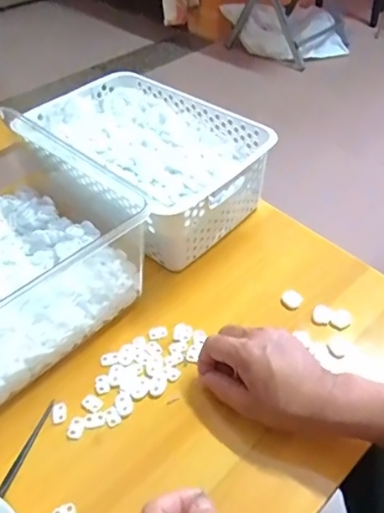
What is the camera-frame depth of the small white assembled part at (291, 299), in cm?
54.8
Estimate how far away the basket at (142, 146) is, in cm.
65.6
